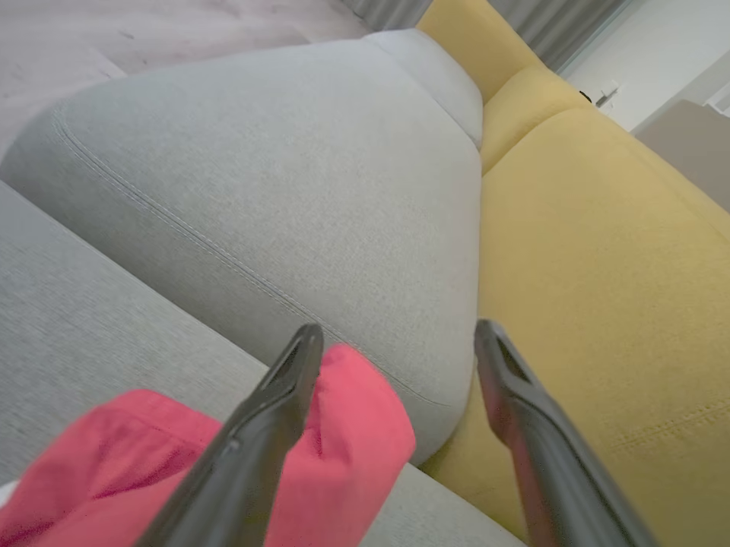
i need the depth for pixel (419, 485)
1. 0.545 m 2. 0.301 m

2.

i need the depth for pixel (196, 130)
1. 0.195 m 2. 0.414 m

2.

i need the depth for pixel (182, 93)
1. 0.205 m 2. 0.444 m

2.

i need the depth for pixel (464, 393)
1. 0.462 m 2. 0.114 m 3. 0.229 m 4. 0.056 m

1.

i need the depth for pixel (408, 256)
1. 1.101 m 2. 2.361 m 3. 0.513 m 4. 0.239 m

3.

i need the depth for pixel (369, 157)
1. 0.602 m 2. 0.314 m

1.

